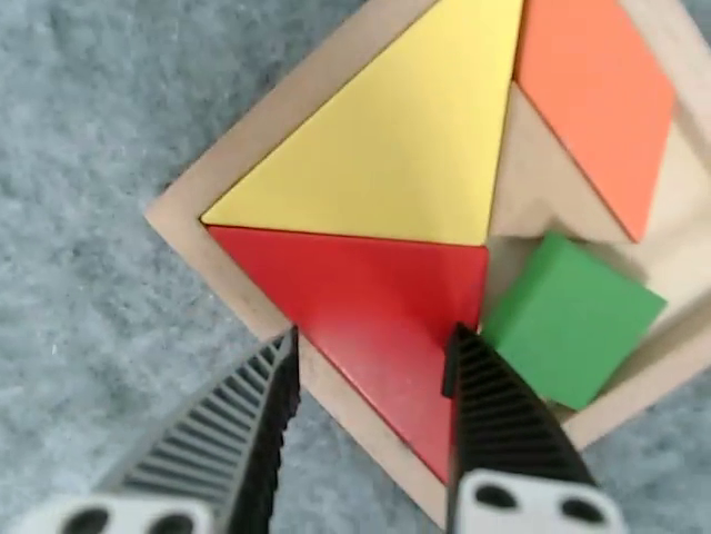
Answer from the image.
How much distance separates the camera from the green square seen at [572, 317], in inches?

4.7 inches

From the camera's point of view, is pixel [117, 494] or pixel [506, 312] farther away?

pixel [506, 312]

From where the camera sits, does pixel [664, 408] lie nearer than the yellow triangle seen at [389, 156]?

no

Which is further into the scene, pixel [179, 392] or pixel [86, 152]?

pixel [179, 392]

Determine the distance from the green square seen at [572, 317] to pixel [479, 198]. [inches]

1.4 inches

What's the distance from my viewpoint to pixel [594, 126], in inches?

4.3 inches

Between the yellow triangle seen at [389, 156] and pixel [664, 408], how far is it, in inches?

3.9 inches

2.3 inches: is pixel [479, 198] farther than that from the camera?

yes

